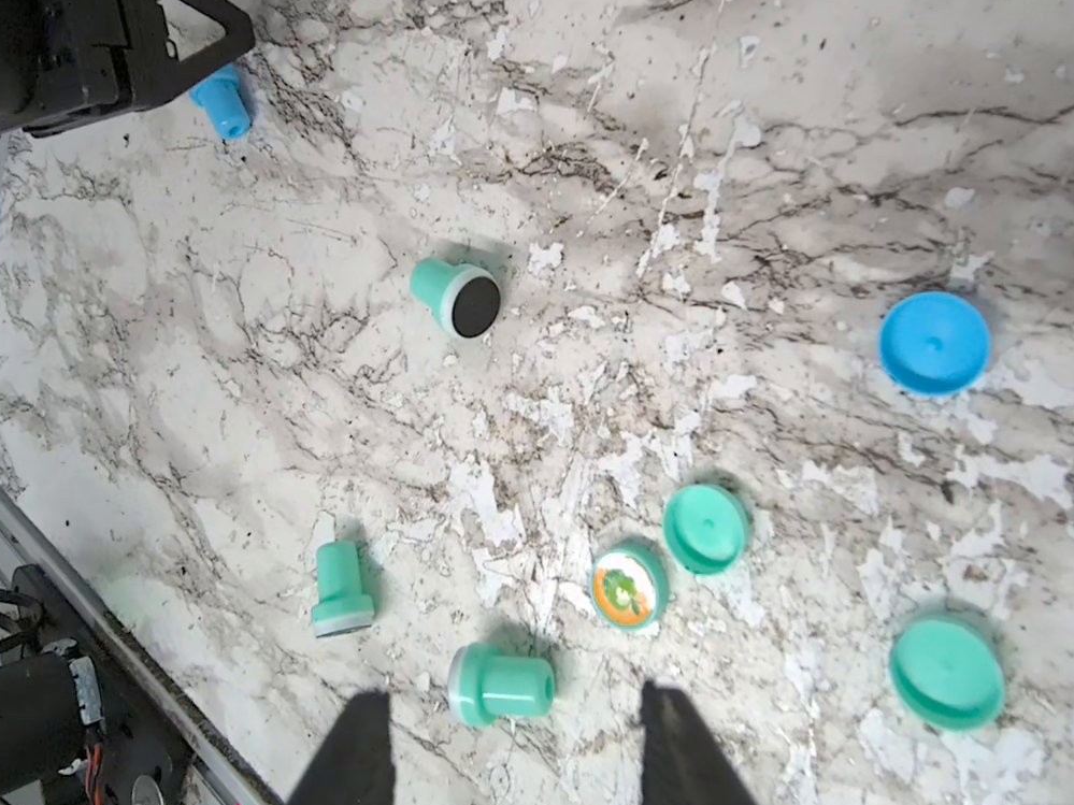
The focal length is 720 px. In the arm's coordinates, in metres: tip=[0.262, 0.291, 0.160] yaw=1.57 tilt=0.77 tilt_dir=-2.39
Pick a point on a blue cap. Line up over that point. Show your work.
Blue cap: at (932, 343)
Spot straight below the gripper: (777, 536)
Offset right in the picture ≈ 0.043 m
Offset up in the picture ≈ 0.055 m
Picture right, in the arm's axes = (cos(yaw), sin(yaw)) = (cos(1.57), sin(1.57)) = (0.001, 1.000)
Picture up, in the arm's axes = (-sin(yaw), cos(yaw)) = (-1.000, 0.001)
Move = offset right · picture right + offset up · picture up = 0.043 · (0.001, 1.000) + 0.055 · (-1.000, 0.001) = (-0.055, 0.043) m
New position = tip + move = (0.262, 0.291) + (-0.055, 0.043) = (0.207, 0.334) m
Distance to move = √((-0.055)² + 0.043²) = 0.070 m
Lined up to begin with (within 0.02 m)? 0.070 ≥ 0.02, so no
